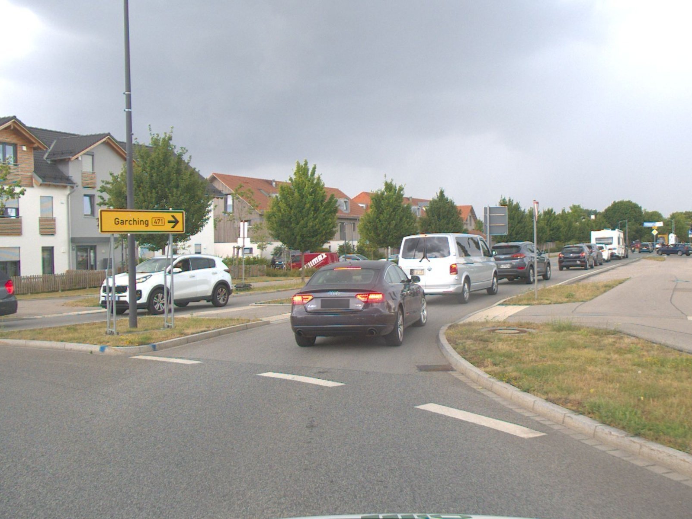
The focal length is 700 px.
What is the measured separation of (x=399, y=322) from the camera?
11729 mm

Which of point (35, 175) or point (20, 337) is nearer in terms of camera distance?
point (20, 337)

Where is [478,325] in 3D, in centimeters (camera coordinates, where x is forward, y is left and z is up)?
(1334, -256, -121)

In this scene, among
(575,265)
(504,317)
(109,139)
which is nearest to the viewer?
(504,317)

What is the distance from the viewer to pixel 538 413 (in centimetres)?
673

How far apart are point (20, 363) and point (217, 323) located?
5.31 meters

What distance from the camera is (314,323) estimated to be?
11083 millimetres

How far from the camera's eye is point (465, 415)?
668 cm

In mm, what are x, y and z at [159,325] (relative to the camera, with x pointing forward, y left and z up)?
(15210, 3996, -1351)

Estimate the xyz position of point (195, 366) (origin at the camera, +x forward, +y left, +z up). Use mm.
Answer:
(10072, 2145, -1456)

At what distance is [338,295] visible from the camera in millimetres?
11026

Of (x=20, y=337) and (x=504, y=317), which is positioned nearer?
(x=20, y=337)

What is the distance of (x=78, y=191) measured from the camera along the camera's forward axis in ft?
148

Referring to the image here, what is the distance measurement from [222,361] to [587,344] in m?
5.51

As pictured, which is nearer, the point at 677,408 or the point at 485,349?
the point at 677,408

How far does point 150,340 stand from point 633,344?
8.17m

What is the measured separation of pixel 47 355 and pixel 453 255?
10.9m

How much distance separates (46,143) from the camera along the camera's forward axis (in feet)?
138

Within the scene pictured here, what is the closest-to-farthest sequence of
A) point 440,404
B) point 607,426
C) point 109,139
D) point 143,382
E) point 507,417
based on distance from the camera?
point 607,426 → point 507,417 → point 440,404 → point 143,382 → point 109,139

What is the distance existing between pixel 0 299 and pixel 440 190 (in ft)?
163

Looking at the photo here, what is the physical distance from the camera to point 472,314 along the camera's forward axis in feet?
52.6

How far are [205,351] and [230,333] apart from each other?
8.67 feet

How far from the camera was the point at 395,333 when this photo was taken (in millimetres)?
11390
